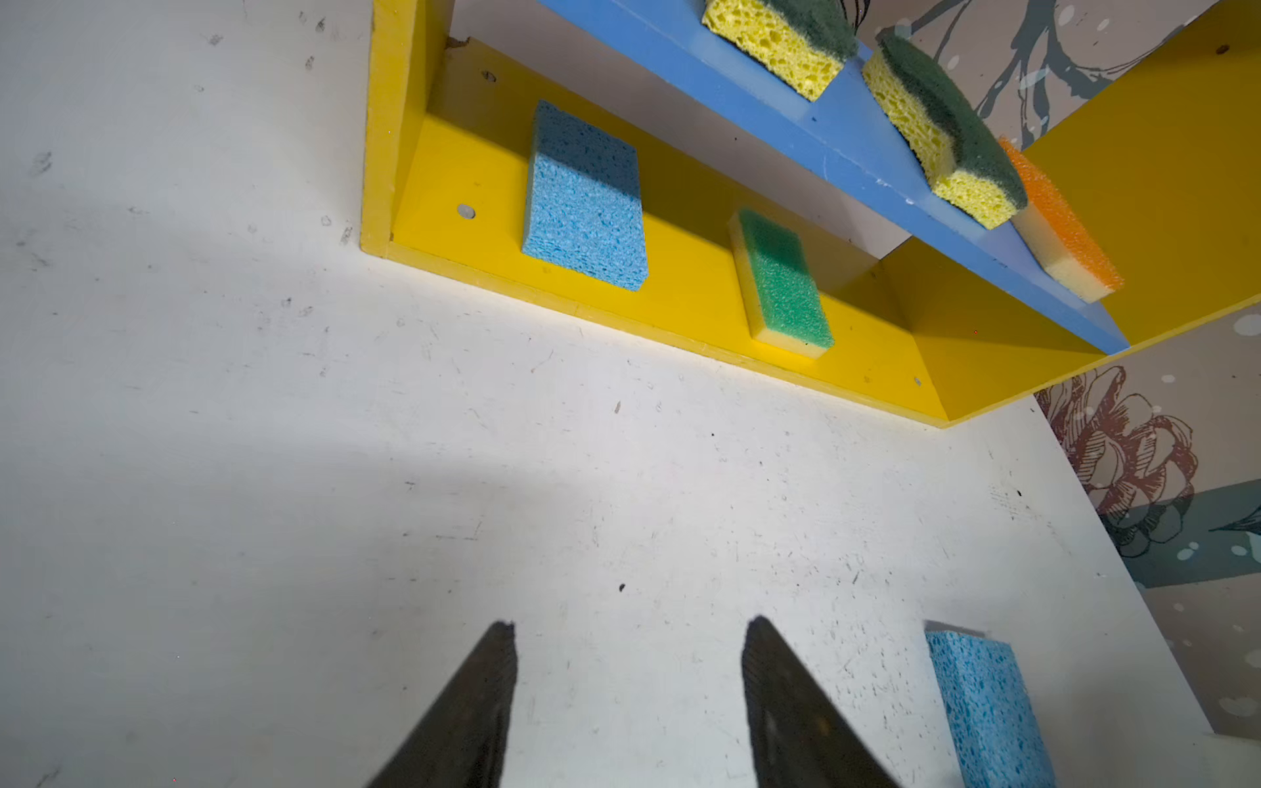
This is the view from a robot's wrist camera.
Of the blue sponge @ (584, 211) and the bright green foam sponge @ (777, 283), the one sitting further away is the bright green foam sponge.
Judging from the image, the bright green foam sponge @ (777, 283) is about 0.118m long.
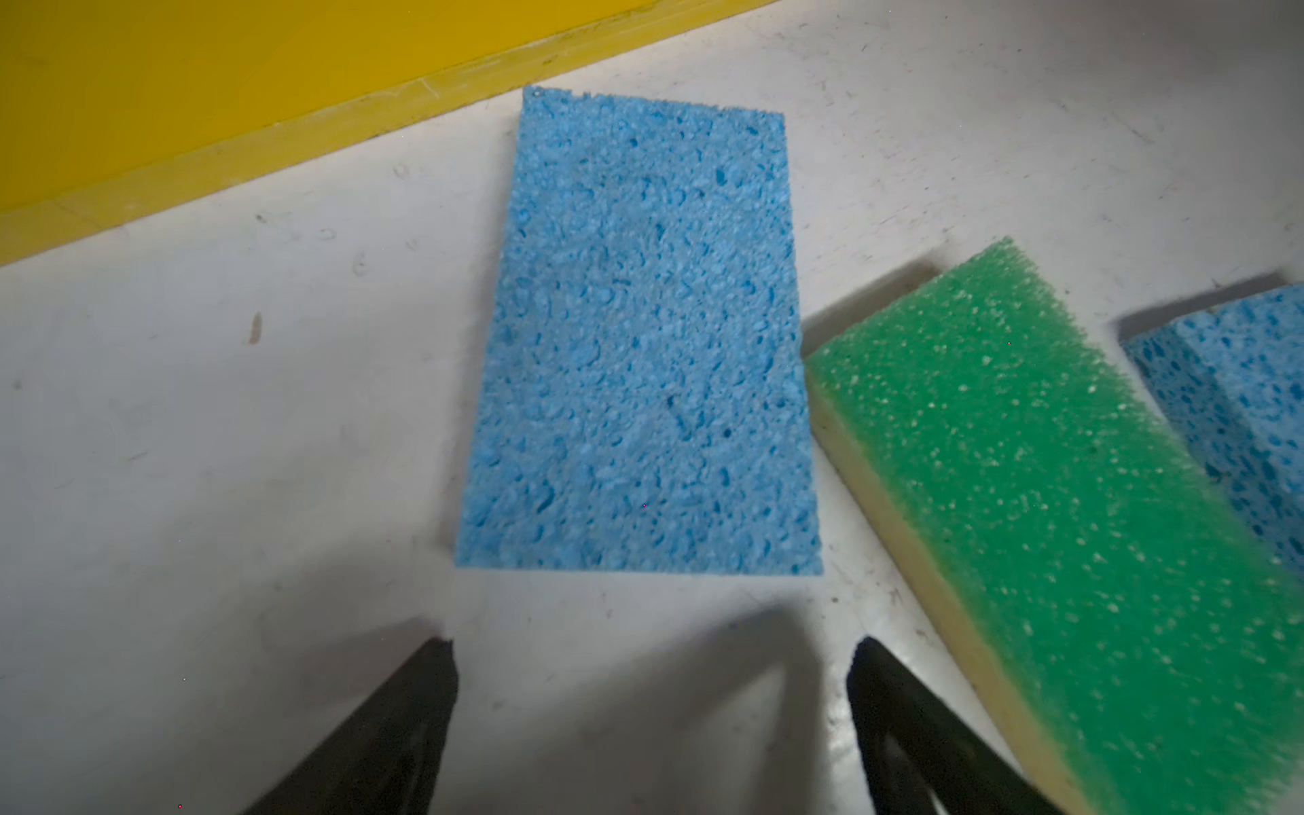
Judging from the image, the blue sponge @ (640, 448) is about 0.117m long.
